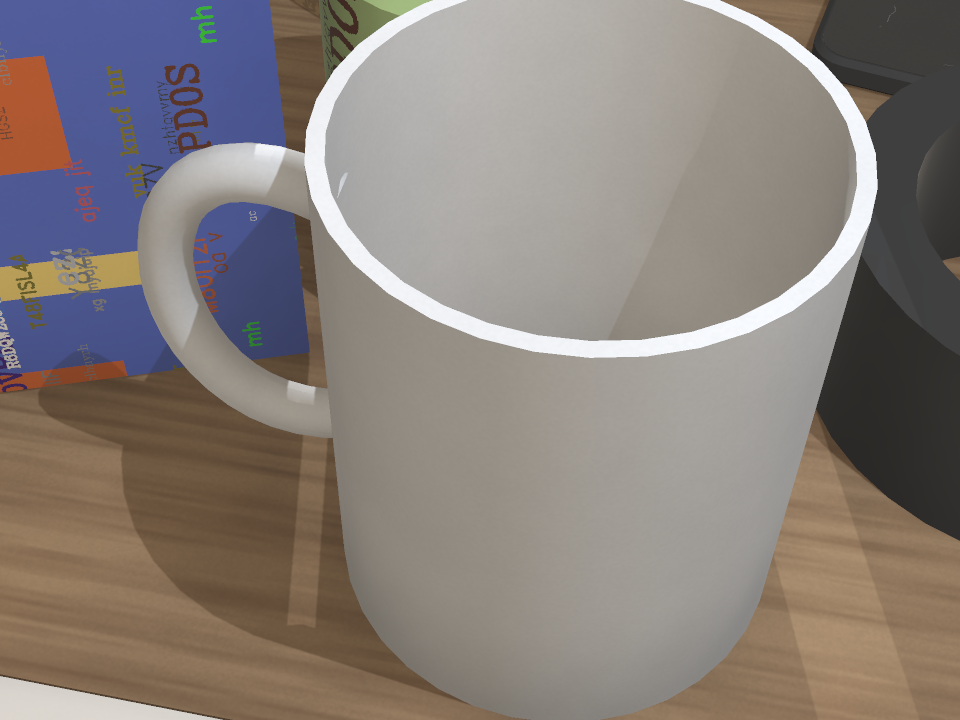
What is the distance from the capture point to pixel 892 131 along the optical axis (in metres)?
0.314

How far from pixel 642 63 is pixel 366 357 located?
0.262 feet

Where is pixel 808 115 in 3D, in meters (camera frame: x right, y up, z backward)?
(0.053, 0.040, -0.242)

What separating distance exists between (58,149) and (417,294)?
0.106m

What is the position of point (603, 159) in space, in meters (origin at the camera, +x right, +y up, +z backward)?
(0.023, 0.038, -0.281)

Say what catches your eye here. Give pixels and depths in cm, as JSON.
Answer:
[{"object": "mug", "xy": [559, 221], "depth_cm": 29.4}]

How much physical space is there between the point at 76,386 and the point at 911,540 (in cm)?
18.1

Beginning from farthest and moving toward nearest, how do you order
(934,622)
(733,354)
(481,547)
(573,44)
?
(934,622) → (573,44) → (481,547) → (733,354)

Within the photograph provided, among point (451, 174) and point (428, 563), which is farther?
point (451, 174)

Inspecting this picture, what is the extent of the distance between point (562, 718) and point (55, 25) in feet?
0.505

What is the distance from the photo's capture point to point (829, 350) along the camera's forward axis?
23.2 centimetres

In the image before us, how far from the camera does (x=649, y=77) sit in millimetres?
264

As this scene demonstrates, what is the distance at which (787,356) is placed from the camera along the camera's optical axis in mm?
213

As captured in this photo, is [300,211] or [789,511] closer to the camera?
[300,211]

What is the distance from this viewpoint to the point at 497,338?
20.0 cm

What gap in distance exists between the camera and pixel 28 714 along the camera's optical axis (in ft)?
0.912

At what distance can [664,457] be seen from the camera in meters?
0.217

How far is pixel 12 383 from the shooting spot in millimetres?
324
